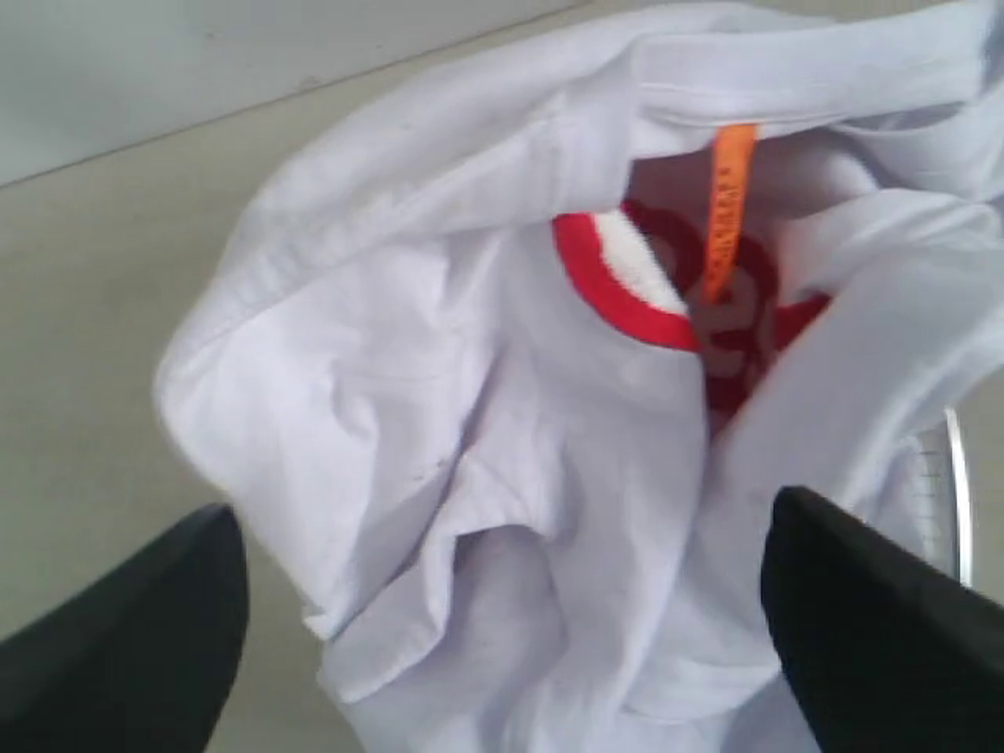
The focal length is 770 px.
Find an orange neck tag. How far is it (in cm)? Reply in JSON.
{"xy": [723, 204], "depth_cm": 23.8}
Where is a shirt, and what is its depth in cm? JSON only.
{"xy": [455, 361], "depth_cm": 24.6}
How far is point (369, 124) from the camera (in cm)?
21.1
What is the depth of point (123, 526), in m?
0.469
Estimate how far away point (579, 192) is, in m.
0.180
